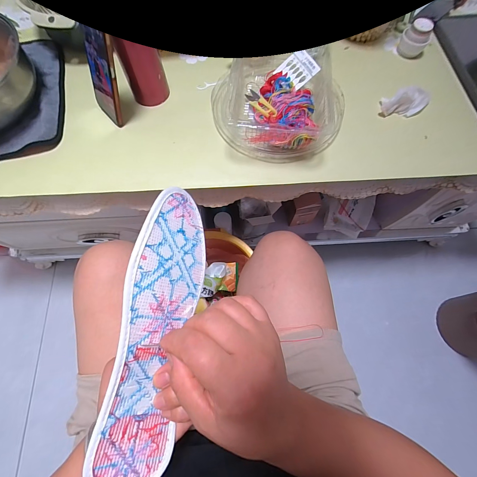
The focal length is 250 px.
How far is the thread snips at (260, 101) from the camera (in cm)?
45.6
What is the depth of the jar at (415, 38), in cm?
50.7
